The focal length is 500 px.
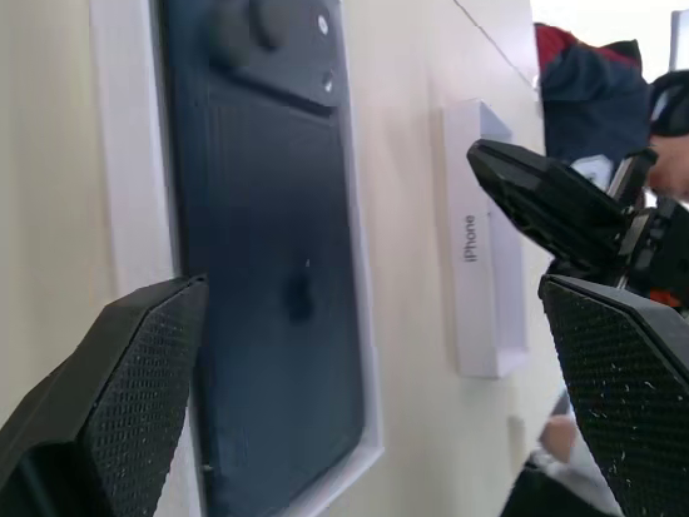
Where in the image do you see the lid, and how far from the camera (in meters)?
(479,238), 0.328 meters

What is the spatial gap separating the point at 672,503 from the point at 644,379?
0.63 inches

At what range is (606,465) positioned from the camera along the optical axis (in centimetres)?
8.1

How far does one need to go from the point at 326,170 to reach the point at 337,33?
0.056m

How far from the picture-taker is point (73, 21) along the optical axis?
0.116 meters

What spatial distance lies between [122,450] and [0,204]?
67 mm

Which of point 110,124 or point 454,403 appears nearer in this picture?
point 110,124

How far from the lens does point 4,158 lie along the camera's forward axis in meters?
0.102

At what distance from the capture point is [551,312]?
0.101 m

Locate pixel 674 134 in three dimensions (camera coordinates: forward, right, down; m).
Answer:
(1.099, 0.731, -0.275)

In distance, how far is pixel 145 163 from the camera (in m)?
0.128

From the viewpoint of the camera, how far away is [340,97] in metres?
0.184

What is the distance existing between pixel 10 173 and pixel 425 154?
0.243 metres

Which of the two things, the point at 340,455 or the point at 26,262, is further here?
the point at 340,455

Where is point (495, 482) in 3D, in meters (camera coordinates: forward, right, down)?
(0.379, 0.114, 0.170)

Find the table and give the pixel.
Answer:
(4, 134)

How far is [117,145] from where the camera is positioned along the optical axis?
12.3cm

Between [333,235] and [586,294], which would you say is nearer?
[586,294]

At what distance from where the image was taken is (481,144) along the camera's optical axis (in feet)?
0.737
